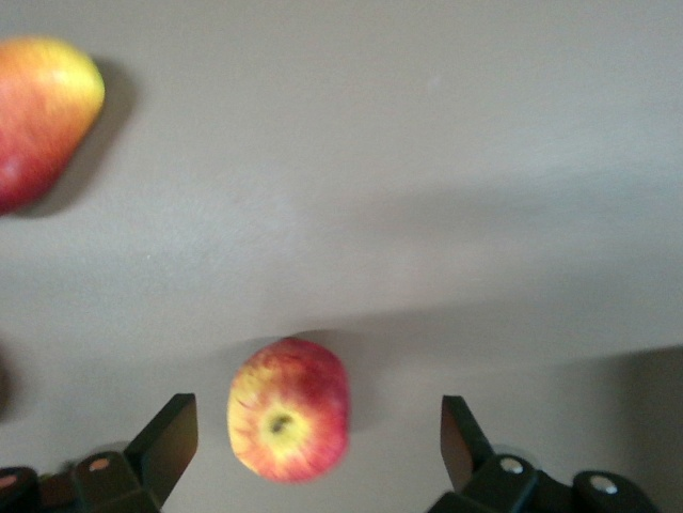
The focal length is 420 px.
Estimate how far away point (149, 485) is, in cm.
11.6
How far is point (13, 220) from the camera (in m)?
0.266
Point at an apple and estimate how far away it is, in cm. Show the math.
Location: (288, 403)
Edge pixels: (227, 410), (348, 410)
Size in the image = 348 − 227 = 121 px
Real size ≈ 6.2 cm
Depth = focal length × real size ÷ size in the image = 420 × 6.2 ÷ 121 = 21.5 cm
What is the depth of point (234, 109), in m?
0.256
